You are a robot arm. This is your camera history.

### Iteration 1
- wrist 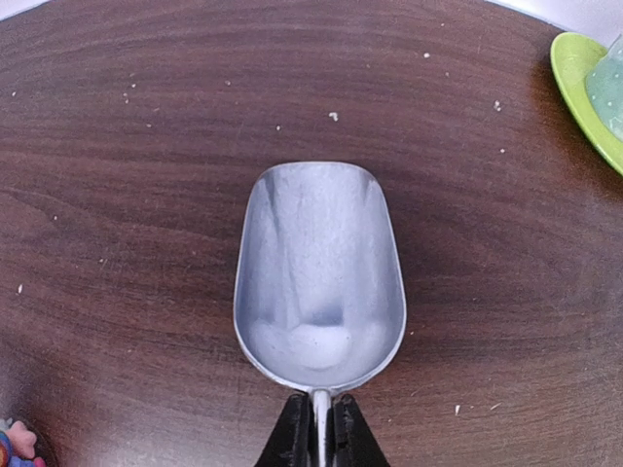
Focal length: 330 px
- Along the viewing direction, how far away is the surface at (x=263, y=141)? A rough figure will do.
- 175 mm
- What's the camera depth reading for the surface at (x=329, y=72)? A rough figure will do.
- 188 mm
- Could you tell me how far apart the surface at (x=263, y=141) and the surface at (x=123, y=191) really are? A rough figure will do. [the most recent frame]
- 86 mm
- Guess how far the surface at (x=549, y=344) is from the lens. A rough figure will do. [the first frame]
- 150 mm

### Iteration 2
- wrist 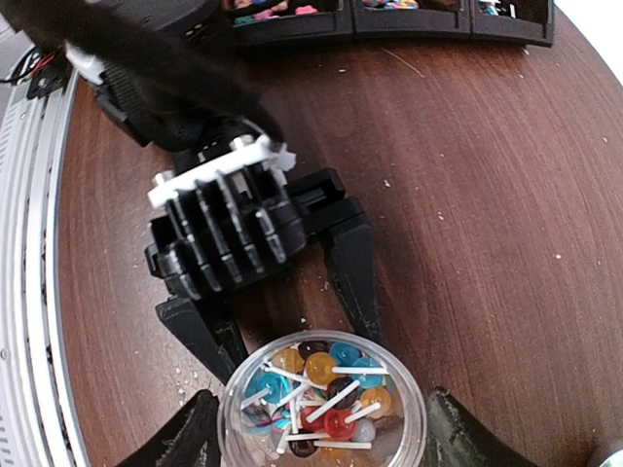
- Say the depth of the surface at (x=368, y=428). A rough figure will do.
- 118 mm

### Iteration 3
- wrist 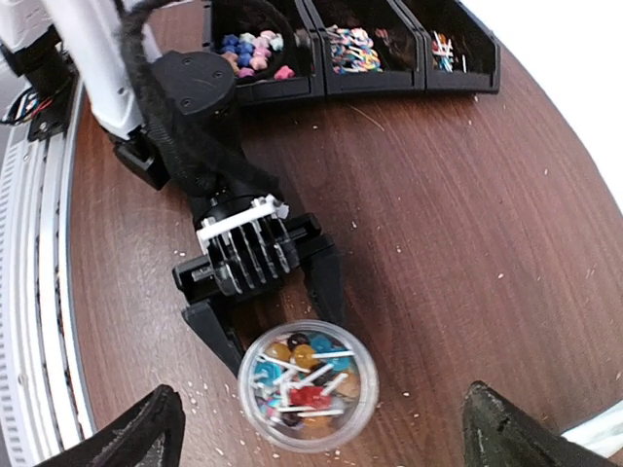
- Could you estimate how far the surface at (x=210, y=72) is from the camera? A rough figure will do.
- 175 mm
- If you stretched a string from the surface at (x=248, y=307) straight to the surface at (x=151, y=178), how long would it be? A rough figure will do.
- 134 mm
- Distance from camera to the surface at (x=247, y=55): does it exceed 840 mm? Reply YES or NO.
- NO
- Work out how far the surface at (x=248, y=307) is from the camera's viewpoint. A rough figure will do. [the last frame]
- 270 mm
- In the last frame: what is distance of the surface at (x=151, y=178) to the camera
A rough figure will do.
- 242 mm
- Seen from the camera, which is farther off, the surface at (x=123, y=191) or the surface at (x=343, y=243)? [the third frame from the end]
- the surface at (x=123, y=191)
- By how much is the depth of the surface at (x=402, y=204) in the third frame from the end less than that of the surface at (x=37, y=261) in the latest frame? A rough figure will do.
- 100 mm
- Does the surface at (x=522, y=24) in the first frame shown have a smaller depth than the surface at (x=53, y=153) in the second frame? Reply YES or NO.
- YES
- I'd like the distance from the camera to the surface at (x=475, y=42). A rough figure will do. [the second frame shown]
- 299 mm
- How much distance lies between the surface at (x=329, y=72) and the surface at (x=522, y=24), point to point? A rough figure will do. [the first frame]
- 199 mm
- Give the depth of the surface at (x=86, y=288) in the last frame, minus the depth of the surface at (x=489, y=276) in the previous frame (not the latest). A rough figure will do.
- 43 mm
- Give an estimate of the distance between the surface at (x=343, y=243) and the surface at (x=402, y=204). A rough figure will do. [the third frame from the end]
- 47 mm
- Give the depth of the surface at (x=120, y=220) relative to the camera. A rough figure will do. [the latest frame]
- 292 mm
